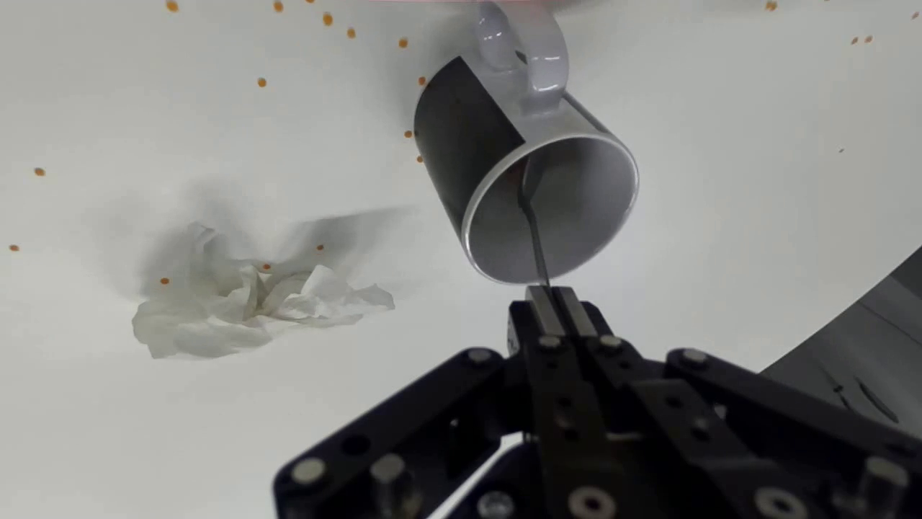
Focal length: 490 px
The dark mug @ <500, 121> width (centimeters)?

around 7.7 cm

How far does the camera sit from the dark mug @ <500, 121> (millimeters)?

around 212 mm

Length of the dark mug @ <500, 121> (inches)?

around 4.9 in

